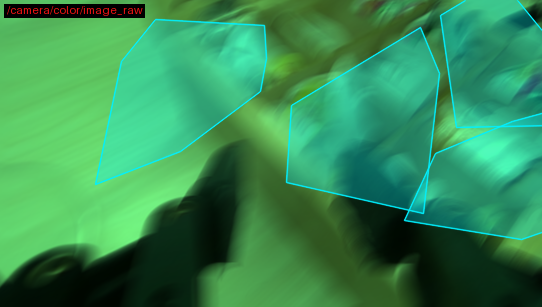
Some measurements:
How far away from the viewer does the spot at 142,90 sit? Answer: 26.2 centimetres.
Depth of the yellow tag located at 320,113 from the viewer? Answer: 16.3 centimetres.
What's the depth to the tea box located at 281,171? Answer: 15.2 centimetres.
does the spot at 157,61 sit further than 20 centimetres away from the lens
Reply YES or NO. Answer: YES.
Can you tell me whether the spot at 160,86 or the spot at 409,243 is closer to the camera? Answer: The spot at 409,243.
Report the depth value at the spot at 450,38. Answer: 20.9 centimetres.
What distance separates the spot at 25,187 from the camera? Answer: 20.4 centimetres.
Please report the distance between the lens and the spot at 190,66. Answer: 18.1 centimetres.
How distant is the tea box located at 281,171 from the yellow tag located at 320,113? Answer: 4.2 centimetres.
